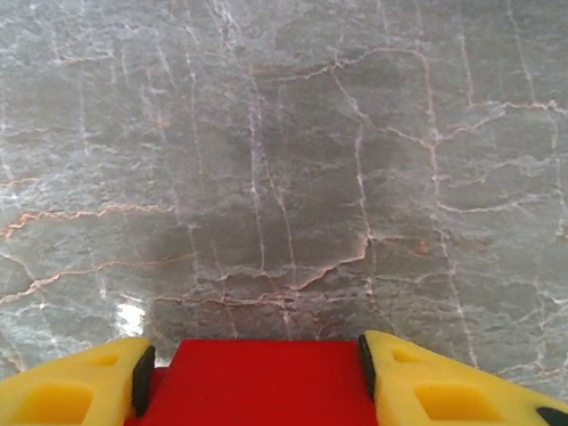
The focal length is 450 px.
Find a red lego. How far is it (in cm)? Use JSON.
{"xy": [243, 403], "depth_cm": 7.8}
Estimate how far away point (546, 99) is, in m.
0.08
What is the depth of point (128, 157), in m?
0.10
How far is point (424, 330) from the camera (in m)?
0.09
